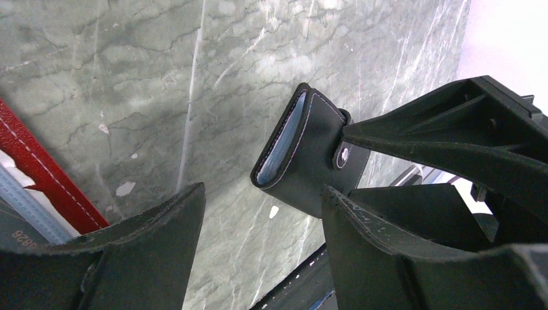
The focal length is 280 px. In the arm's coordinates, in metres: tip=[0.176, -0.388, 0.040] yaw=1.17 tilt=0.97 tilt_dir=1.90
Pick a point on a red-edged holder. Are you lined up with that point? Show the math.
Red-edged holder: pixel (39, 171)
Going straight down, the gripper lands at: (231, 176)
Gap right in the picture: about -0.085 m
Gap up in the picture: about 0.027 m
Picture right, in the arm's axes = (cos(yaw), sin(yaw)) = (cos(1.17), sin(1.17)) = (0.390, 0.921)
Picture up, in the arm's axes = (-sin(yaw), cos(yaw)) = (-0.921, 0.390)
Move = gap right * picture right + gap up * picture up = -0.085 * (0.390, 0.921) + 0.027 * (-0.921, 0.390) = (-0.058, -0.068) m
Target = tip + move = (0.176, -0.388) + (-0.058, -0.068) = (0.118, -0.456) m
Distance to move = sqrt((-0.058)^2 + (-0.068)^2) = 0.089 m
Lined up (within 0.02 m)? 0.089 >= 0.02, so no
